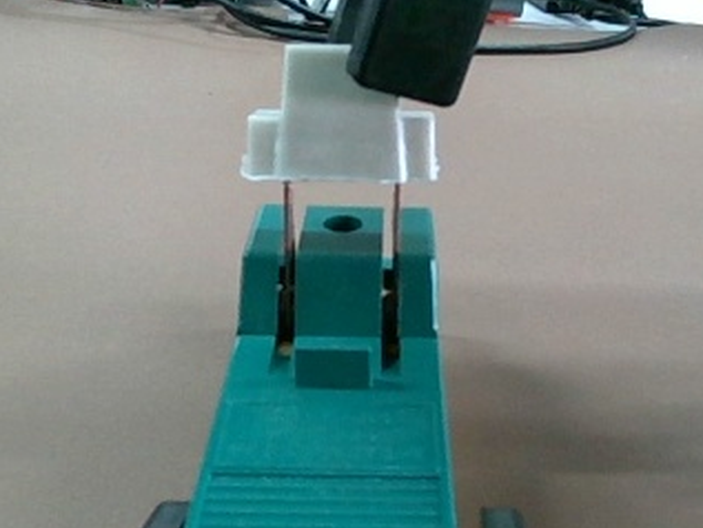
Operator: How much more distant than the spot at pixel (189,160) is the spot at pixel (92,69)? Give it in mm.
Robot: Approx. 113mm
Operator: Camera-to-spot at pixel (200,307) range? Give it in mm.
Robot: Approx. 252mm
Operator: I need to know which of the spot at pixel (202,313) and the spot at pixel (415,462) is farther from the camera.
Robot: The spot at pixel (202,313)
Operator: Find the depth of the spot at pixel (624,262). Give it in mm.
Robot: Approx. 279mm
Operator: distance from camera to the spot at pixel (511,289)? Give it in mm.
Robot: Approx. 263mm
